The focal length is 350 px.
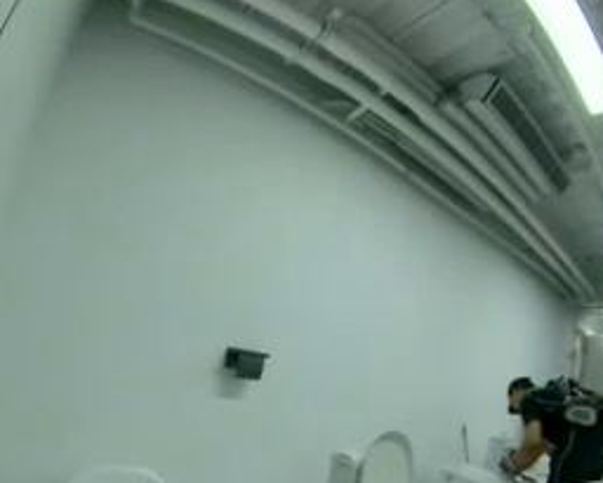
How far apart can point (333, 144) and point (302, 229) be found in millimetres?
613

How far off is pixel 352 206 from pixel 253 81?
0.90m

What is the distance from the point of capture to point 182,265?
4.949 ft

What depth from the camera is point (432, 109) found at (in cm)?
198.1

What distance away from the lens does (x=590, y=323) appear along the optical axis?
4.69 meters

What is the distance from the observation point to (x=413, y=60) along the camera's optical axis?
6.788ft

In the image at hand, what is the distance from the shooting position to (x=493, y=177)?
2398 millimetres

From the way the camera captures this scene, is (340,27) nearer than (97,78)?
No

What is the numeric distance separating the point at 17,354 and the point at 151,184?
2.908ft

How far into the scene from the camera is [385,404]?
206.9 centimetres

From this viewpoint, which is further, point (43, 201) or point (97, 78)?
point (97, 78)

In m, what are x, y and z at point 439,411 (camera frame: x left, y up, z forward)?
(-1.065, -1.224, 2.390)

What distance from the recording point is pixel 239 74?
1.90 metres

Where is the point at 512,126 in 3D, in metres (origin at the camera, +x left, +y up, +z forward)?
(-1.258, 0.739, 2.055)

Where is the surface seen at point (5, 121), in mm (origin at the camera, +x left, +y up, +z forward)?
(864, 414, 890)

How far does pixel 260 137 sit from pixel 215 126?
0.820 ft

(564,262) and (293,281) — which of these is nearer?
(293,281)

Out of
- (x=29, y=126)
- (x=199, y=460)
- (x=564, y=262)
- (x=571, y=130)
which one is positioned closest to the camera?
(x=29, y=126)

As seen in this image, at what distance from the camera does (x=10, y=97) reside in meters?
0.87

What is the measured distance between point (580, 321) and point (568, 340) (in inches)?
19.57

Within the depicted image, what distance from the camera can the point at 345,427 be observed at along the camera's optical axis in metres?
1.85

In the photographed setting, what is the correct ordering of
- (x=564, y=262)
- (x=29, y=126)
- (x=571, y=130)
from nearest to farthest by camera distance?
(x=29, y=126) < (x=571, y=130) < (x=564, y=262)

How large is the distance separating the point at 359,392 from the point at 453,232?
158.3cm
